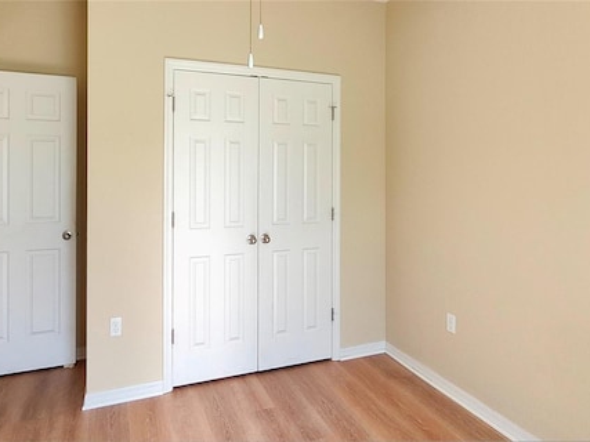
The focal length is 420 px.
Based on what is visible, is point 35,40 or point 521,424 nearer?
point 521,424

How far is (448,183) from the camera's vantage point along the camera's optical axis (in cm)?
264

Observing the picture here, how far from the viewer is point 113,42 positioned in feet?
7.74

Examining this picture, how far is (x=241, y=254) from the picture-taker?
110 inches

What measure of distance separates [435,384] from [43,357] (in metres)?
2.65

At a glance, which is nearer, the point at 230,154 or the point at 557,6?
the point at 557,6

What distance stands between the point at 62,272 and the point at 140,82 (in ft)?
4.66

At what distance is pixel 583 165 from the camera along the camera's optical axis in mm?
1886

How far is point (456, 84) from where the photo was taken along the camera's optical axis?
2.56m

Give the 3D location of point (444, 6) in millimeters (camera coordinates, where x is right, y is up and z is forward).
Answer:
(914, 1327, 2629)

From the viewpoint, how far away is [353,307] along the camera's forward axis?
3167mm

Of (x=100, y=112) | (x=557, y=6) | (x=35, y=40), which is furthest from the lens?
(x=35, y=40)

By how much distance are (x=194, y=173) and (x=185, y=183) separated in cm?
8

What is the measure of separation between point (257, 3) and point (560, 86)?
1.83m

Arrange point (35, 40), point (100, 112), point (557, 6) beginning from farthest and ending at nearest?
point (35, 40) > point (100, 112) > point (557, 6)

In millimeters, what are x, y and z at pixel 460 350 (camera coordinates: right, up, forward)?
(992, -779, 2574)

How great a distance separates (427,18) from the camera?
9.08 ft

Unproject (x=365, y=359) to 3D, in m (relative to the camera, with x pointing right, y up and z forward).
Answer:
(0.52, -1.04, 3.14)

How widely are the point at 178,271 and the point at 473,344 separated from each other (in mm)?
1817

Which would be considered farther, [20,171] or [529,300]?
[20,171]

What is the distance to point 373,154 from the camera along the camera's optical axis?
10.4 feet

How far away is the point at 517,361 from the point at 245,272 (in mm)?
1637

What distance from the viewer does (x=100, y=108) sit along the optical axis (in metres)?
2.34
